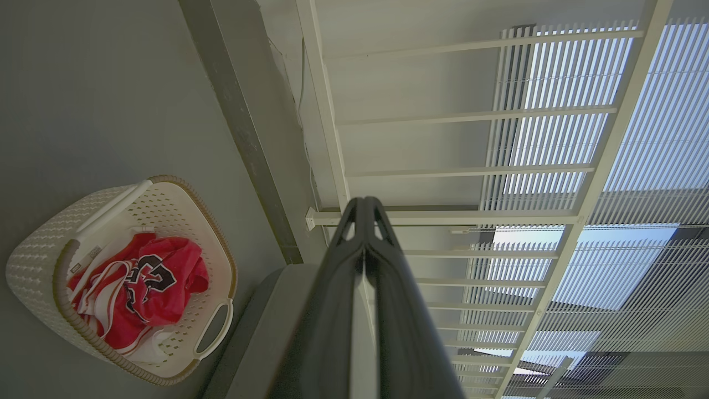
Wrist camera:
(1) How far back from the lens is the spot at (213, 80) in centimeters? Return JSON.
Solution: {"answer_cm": 67.0}
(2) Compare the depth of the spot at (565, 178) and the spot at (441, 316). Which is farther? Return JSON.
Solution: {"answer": "spot at (441, 316)"}
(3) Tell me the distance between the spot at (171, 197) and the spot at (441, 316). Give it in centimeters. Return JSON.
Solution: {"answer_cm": 140.4}
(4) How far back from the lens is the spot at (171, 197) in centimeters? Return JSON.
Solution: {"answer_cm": 42.2}
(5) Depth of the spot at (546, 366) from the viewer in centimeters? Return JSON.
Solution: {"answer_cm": 166.9}
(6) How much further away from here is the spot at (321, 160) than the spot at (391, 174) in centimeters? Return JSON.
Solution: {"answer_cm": 25.3}
